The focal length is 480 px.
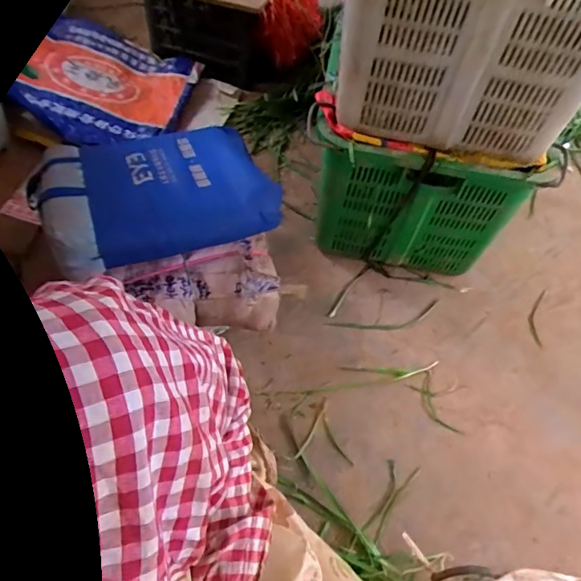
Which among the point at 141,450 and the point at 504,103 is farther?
the point at 504,103

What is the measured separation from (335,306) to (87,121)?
0.826 meters

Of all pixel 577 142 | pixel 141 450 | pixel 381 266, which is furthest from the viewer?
pixel 577 142

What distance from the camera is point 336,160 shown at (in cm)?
93.0

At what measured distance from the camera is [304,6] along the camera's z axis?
4.259 ft

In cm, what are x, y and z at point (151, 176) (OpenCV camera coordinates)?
(-25.9, -21.1, 89.0)

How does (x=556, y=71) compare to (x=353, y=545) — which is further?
(x=353, y=545)

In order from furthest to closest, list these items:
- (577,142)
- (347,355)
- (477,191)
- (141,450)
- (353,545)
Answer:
(577,142) → (347,355) → (477,191) → (353,545) → (141,450)

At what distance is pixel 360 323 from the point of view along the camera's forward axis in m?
1.080

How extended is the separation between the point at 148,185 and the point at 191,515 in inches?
29.39

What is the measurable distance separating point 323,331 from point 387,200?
31.4 cm

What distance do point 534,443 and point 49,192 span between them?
3.350 ft

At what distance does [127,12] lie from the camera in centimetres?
148.3

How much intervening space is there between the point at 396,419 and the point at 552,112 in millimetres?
616

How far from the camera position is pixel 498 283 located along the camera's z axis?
3.765ft

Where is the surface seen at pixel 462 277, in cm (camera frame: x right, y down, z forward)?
(41.4, -3.2, 115.3)

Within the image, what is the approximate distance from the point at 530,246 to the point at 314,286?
586 millimetres

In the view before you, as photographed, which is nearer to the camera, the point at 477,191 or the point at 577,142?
the point at 477,191

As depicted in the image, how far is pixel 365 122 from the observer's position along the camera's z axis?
0.852 meters

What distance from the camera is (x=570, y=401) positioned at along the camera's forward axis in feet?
3.307

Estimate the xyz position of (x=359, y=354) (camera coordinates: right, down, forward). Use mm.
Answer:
(149, 139, 1043)

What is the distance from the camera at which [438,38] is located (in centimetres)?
72.1

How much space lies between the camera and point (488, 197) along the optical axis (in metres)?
0.938
